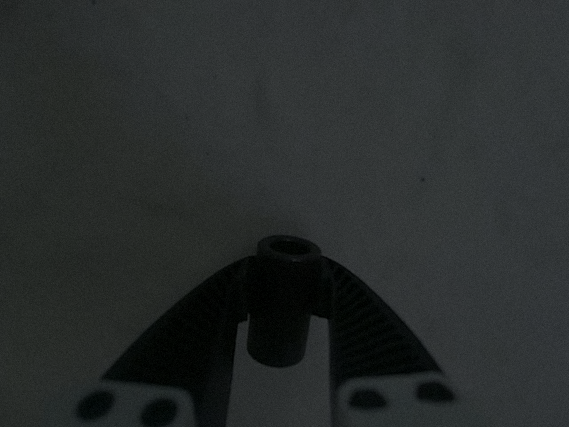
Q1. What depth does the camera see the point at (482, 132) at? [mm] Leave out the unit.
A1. 121

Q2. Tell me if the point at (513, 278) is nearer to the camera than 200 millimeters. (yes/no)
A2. Yes

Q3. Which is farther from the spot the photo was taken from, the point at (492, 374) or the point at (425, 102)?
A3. point at (492, 374)

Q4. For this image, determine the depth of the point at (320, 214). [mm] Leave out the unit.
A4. 126

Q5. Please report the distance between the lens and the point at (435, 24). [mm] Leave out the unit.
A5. 114

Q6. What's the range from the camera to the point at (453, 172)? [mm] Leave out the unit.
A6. 124

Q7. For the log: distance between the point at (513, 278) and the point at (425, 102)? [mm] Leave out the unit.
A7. 65

